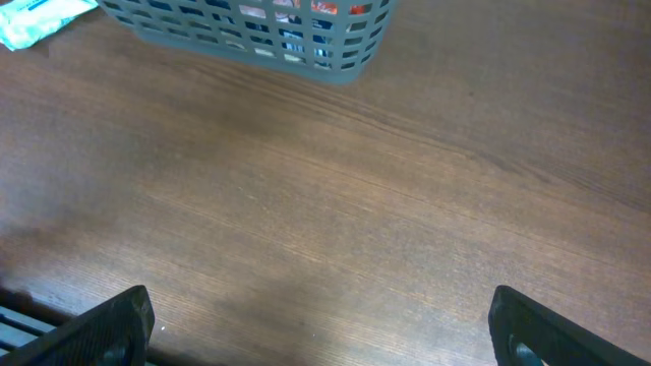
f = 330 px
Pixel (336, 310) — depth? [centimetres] 35.0 cm
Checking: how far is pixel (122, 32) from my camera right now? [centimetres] 45.8 cm
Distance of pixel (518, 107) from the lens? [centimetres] 43.1 cm
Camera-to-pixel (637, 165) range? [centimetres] 40.8 cm
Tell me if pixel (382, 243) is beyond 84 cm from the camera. no
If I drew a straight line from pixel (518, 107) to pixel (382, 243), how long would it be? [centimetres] 25.9 cm
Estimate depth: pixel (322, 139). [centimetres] 41.1 cm
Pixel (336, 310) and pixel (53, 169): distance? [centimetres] 37.4 cm
